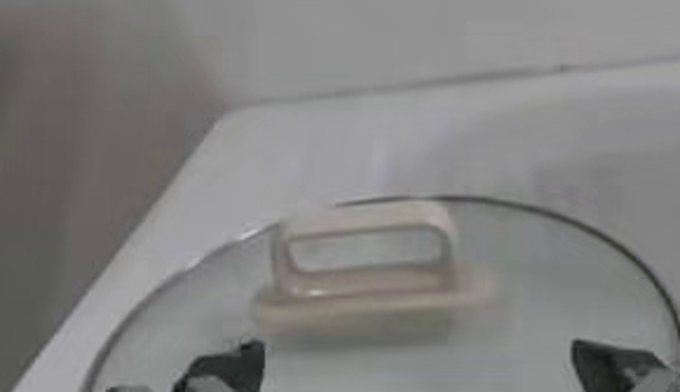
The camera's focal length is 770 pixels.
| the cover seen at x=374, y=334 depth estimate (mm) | 380 |
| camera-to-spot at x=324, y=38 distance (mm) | 708 |
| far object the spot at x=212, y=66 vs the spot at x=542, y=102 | spot at x=212, y=66 |
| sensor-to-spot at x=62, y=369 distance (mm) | 402 |
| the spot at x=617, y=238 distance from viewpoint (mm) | 425 |
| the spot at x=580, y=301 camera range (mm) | 378 |
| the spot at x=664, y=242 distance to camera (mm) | 413 |
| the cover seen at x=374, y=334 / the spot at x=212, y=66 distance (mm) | 423 |
